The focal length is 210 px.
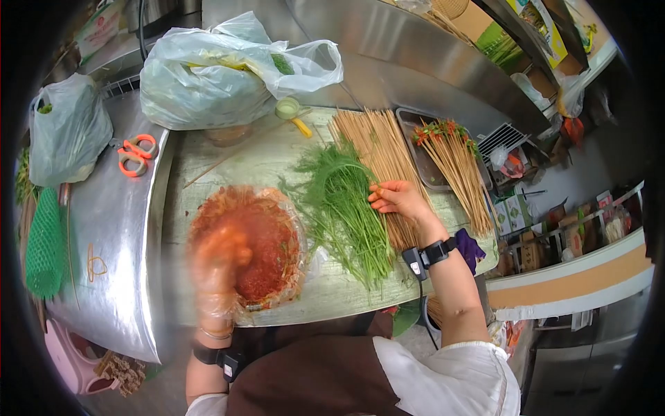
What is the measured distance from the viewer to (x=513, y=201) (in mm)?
1597

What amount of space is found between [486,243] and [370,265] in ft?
1.526

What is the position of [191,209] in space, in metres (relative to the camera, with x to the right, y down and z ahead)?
(-0.299, -0.002, 0.364)

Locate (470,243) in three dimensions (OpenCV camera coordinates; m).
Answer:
(0.379, 0.093, 0.509)

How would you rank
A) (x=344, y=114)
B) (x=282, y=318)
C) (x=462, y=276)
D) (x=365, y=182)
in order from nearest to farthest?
1. (x=462, y=276)
2. (x=282, y=318)
3. (x=365, y=182)
4. (x=344, y=114)

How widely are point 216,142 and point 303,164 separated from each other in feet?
0.705

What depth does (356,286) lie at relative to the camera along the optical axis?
1.371ft

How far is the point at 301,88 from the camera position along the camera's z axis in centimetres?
29.2

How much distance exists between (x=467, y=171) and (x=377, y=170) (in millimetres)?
298

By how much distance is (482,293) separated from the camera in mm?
1126

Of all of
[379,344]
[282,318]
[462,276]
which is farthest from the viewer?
[282,318]

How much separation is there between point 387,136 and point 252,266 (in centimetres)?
48.2

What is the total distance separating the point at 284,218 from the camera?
0.372 m

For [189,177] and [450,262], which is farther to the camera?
[189,177]

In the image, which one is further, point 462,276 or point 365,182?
point 365,182

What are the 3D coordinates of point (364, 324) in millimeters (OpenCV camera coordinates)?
(60, 241, 402)

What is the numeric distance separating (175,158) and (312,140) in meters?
0.342

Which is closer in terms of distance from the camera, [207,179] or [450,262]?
[450,262]

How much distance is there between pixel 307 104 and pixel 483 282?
1483 mm

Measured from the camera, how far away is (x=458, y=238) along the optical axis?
521mm

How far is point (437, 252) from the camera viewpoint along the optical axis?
346 mm

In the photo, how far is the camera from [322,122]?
0.537m

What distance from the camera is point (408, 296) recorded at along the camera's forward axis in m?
0.447
